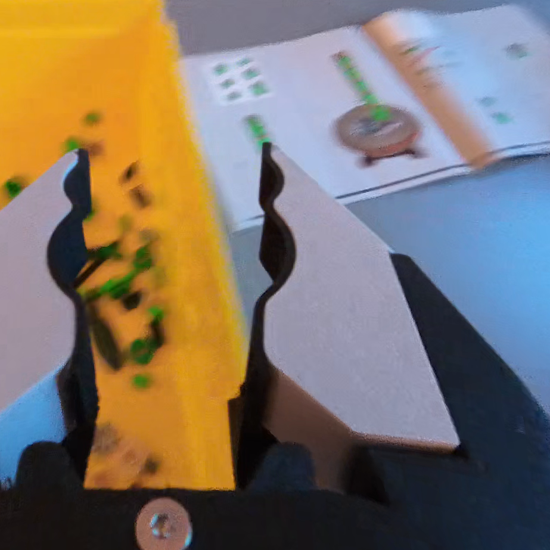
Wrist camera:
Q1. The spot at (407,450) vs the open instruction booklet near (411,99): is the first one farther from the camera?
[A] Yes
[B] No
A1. B

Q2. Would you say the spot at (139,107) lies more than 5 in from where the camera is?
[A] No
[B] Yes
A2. B

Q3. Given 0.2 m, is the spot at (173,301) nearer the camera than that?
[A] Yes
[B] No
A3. B

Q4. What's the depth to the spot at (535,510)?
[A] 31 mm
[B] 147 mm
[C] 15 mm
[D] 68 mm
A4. D

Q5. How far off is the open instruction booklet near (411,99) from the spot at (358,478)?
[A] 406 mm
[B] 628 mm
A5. A

